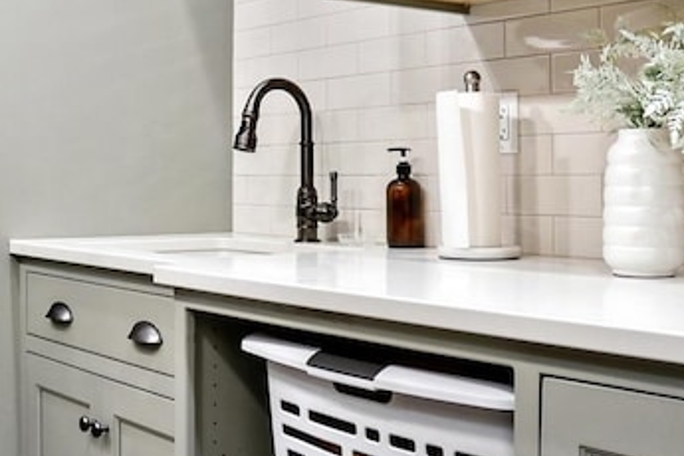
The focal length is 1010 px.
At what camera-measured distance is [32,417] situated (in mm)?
2395

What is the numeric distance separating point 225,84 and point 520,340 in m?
1.78

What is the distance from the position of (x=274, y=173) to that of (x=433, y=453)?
1.41 metres

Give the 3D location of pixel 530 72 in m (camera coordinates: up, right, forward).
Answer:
(0.31, 0.38, 2.02)

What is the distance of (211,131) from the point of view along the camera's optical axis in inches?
110

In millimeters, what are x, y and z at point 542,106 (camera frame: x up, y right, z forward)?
(242, 395, 2006)

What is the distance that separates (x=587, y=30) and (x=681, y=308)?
83 centimetres

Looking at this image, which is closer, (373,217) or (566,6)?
(566,6)

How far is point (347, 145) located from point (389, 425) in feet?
3.61

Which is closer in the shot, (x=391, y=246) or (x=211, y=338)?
(x=211, y=338)

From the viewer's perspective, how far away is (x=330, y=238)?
2481mm

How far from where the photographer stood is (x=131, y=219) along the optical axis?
265 centimetres

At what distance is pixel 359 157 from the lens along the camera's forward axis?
243 cm

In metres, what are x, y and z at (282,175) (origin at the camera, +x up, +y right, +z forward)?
(0.14, -0.16, 2.69)

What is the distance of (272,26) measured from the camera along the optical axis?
106 inches

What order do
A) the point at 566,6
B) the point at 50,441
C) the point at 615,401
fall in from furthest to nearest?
the point at 50,441 → the point at 566,6 → the point at 615,401

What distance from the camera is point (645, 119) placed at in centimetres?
158

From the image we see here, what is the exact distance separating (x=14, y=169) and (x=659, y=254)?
5.08 ft

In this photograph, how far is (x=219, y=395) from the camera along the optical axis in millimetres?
1848

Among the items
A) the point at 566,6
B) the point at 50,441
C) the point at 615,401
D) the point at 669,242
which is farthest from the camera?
the point at 50,441

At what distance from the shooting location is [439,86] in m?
2.23

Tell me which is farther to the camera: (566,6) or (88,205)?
(88,205)

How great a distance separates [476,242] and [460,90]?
0.44 metres
